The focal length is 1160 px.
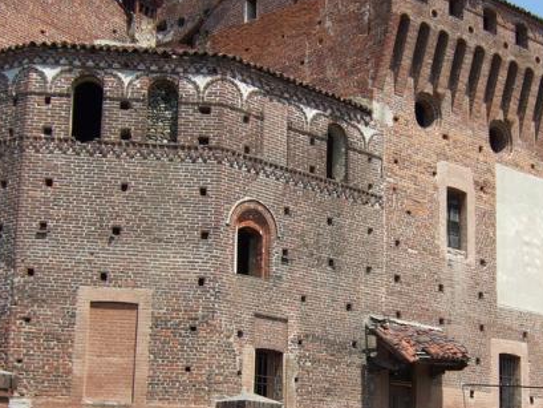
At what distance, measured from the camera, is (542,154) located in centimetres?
2855

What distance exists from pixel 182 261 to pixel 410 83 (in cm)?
740

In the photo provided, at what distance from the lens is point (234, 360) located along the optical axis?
2083 centimetres

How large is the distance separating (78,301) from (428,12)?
1030 centimetres

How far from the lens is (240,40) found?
91.5ft

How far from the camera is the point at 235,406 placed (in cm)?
1311

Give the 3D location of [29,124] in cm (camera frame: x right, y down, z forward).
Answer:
(-440, -144, 2151)

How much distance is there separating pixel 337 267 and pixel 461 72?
613 cm

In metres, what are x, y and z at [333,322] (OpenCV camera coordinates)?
(1.23, 2.33, 22.78)

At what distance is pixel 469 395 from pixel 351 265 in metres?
4.24

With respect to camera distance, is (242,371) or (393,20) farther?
(393,20)

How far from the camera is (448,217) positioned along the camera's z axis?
2591 cm

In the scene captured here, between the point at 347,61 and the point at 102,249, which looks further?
the point at 347,61

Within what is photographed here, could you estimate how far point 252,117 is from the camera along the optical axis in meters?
22.3

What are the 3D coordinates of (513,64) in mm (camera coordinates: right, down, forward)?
(5731, -3307, 27494)

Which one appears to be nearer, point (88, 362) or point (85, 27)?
point (88, 362)

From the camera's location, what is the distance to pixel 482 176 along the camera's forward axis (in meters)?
26.8

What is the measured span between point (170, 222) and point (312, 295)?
333 cm

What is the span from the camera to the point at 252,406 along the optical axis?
13.1 metres

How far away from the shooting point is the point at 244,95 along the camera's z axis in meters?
22.2

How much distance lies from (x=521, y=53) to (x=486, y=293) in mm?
5912
